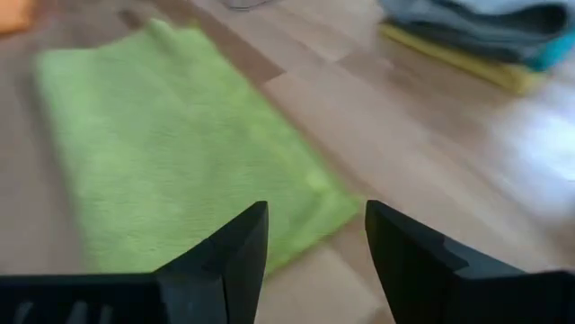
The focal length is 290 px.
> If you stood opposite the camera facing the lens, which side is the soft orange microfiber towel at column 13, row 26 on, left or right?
right
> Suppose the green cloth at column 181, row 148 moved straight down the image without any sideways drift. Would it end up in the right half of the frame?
no
